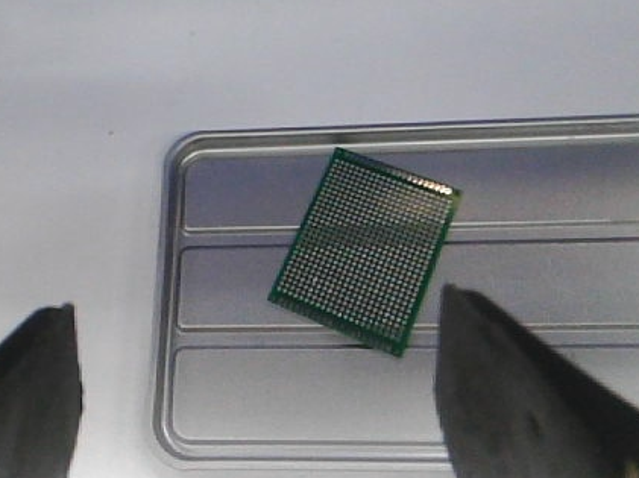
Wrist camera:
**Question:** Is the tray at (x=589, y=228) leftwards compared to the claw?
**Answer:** nope

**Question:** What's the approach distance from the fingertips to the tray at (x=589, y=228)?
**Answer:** about 0.183m

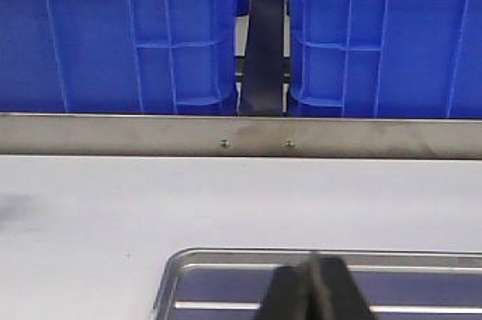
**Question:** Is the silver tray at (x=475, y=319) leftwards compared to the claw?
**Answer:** nope

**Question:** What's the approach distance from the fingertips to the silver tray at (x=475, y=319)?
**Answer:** about 0.239m

